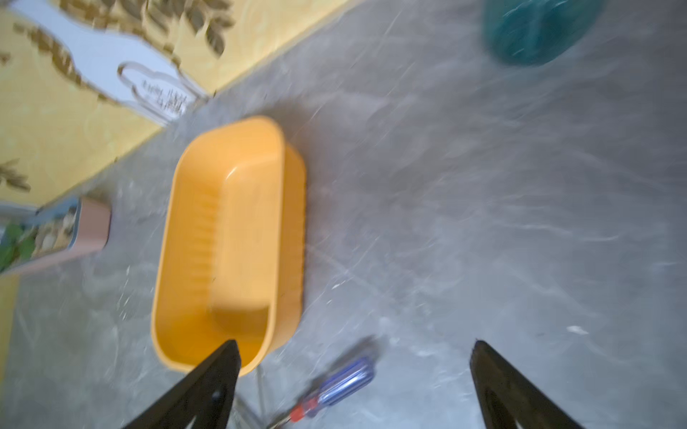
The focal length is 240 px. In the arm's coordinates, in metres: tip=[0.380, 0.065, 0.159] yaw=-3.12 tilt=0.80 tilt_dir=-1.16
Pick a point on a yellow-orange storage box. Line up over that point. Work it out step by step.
Yellow-orange storage box: at (230, 240)
Spot straight below the gripper: (404, 311)
Gap right in the image ≈ -0.231 m
Gap up in the image ≈ 0.077 m
Image right, in the arm's axes = (cos(yaw), sin(yaw)) = (cos(-3.12), sin(-3.12)) = (-1.000, -0.022)
Image up, in the arm's axes = (-sin(yaw), cos(yaw)) = (0.022, -1.000)
Move = gap right × image right + gap up × image up = -0.231 × (-1.000, -0.022) + 0.077 × (0.022, -1.000) = (0.233, -0.072) m
New position = tip + move = (0.380, 0.065) + (0.233, -0.072) = (0.613, -0.007) m
Length of the move = √(0.233² + (-0.072)²) = 0.244 m
Lined up already (within 0.02 m)? 0.244 ≥ 0.02, so no
